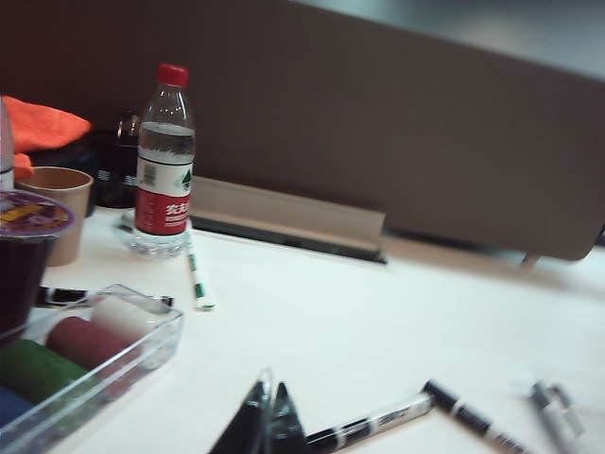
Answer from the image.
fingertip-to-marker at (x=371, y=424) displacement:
right: 5.6 cm, down: 22.3 cm and forward: 16.0 cm
